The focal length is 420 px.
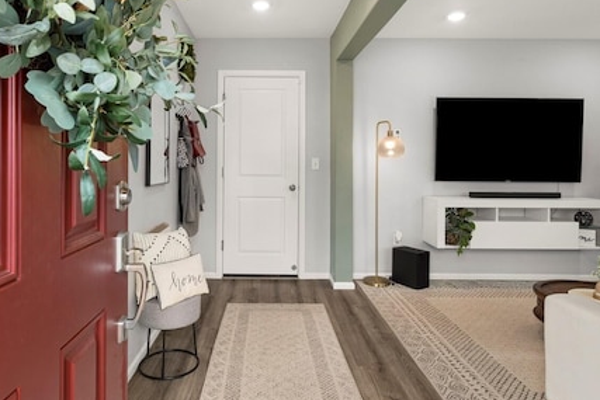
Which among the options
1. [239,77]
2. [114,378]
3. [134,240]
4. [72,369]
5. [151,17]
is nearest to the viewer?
[151,17]

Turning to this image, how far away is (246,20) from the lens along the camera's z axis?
348 cm

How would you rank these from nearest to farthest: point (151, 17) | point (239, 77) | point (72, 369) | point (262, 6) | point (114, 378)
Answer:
point (151, 17)
point (72, 369)
point (114, 378)
point (262, 6)
point (239, 77)

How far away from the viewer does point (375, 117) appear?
14.0ft

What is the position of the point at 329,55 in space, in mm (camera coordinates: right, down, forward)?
(282, -1441, 4061)

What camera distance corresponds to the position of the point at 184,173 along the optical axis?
10.9 feet

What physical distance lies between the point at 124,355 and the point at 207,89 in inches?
131

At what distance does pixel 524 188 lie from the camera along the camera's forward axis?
4.42m

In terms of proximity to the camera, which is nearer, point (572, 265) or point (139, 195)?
point (139, 195)

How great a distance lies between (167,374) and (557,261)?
4.04 meters

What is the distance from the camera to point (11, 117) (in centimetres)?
57

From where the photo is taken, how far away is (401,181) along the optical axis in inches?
170

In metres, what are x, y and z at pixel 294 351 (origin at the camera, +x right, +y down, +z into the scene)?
(-0.05, 0.92, 2.63)

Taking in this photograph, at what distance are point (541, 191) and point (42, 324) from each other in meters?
4.73

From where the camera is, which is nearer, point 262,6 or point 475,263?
point 262,6

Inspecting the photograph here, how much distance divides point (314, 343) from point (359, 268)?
1.67 m

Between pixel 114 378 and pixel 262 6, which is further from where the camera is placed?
pixel 262 6

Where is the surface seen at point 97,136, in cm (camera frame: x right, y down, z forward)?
(-33, -10, 64)

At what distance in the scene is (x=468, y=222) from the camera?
13.4ft

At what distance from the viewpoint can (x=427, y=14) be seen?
3.54 metres

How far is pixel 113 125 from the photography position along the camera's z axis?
2.08ft

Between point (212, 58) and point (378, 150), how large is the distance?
185 centimetres

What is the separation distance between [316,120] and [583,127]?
270 cm
